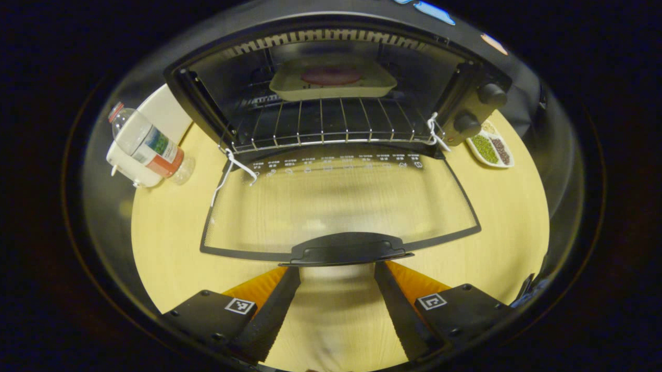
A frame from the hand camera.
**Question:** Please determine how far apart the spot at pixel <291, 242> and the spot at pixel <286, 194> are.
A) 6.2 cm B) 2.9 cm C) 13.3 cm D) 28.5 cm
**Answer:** A)

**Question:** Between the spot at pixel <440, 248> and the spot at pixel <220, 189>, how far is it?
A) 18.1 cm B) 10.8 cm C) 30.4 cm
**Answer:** C)

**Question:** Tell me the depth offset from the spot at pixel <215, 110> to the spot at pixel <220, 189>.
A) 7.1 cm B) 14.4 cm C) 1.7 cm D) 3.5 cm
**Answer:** A)

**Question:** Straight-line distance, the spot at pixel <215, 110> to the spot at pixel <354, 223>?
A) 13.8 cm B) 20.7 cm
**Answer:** B)

